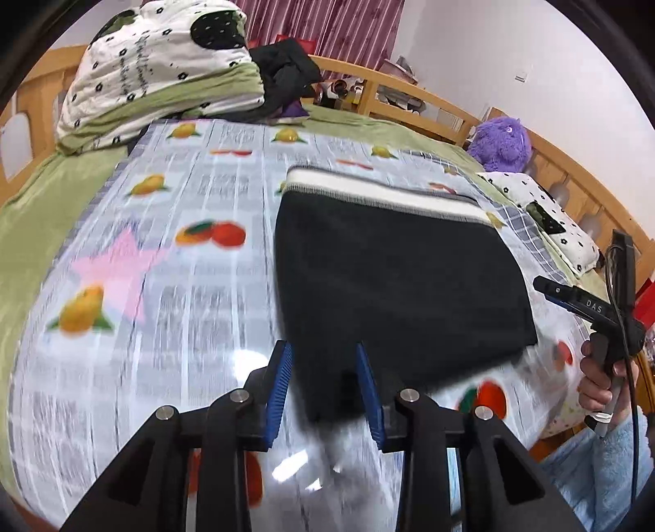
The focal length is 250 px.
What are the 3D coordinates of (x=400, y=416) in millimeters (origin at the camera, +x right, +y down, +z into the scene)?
(25, 43, 71)

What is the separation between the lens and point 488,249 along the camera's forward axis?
0.285m

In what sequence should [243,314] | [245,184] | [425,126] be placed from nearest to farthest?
[243,314] → [245,184] → [425,126]

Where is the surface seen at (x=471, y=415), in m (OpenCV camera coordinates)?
(0.049, 0.044, 0.065)

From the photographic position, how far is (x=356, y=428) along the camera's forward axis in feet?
0.527

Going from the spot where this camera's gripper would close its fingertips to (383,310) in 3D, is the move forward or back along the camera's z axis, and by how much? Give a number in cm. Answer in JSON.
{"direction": "forward", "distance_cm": 6.6}

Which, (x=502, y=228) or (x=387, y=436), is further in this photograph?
(x=502, y=228)

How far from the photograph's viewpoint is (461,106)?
1311mm

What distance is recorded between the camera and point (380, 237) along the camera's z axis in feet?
0.836

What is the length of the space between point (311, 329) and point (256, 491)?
0.403 feet

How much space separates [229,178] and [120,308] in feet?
0.866

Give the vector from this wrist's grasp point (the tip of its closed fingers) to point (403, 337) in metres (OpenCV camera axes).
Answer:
(0.062, 0.007, 0.055)

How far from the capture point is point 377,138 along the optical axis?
0.754 metres

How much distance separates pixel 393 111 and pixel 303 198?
3.607ft

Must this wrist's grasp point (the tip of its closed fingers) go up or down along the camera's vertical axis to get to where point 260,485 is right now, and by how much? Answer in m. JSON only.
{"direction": "down", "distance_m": 0.094}

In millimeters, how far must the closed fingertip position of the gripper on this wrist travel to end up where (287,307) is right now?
74

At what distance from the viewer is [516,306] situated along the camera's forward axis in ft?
0.799

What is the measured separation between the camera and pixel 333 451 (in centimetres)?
14.6

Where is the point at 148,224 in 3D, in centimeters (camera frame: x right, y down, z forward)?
(-21.6, -7.4, 25.1)

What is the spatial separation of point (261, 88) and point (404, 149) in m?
0.447

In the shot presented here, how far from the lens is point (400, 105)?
1748 millimetres

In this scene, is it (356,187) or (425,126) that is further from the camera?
(425,126)

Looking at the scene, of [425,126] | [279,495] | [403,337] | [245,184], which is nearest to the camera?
[279,495]

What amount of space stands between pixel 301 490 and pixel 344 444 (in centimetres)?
4.6

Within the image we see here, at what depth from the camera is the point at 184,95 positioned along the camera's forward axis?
1.334ft

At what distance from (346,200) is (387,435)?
258 millimetres

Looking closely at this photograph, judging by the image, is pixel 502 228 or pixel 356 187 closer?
pixel 356 187
